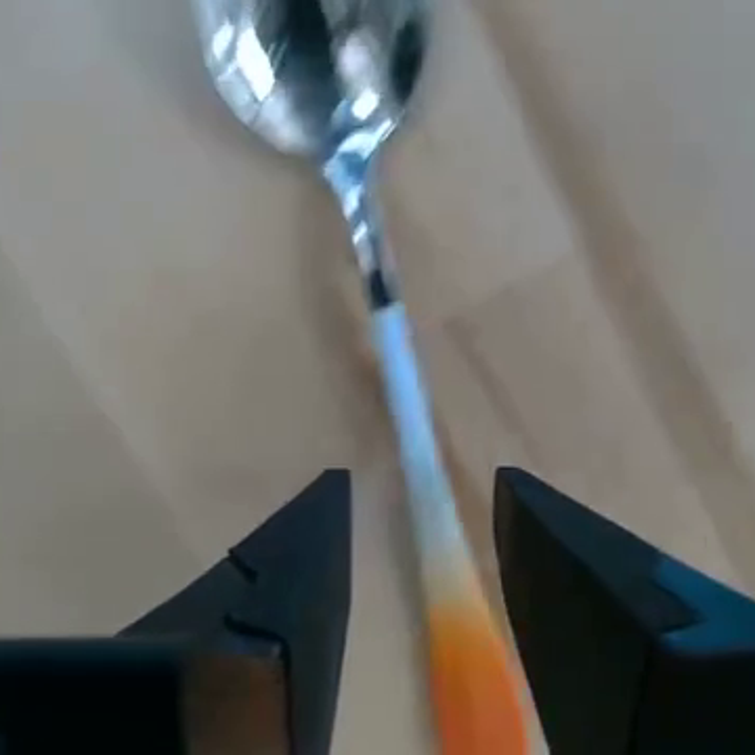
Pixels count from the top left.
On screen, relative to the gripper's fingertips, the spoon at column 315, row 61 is higher.
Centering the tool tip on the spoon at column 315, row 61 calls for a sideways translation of 1.8 cm to the left.
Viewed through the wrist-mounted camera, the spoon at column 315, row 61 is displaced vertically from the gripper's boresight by 6.4 cm up.
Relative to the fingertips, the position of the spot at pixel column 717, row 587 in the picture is lower.
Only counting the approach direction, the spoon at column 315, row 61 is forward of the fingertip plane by 0.6 cm.
